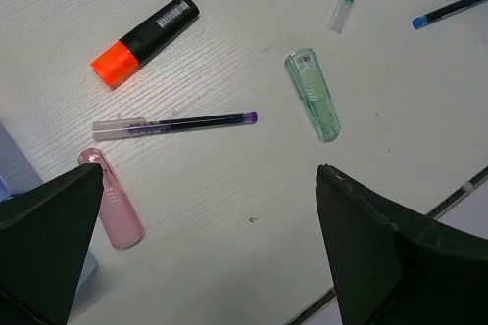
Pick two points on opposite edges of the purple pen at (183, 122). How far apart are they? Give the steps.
Actual span ≈ 14.2 cm
Endpoints: (93, 132), (257, 115)
Apparent span = √((257 − 93)² + (132 − 115)²) = 165 px
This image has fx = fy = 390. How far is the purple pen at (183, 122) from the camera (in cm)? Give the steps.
Distance = focal length × actual span / apparent span = 390 × 14.2 / 165 = 33.6 cm
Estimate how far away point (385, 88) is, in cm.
36.5
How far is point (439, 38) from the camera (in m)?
0.379
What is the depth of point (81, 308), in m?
0.307
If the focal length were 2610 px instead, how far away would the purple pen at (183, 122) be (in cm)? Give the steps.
Distance = focal length × actual span / apparent span = 2610 × 14.2 / 165 = 224.6 cm
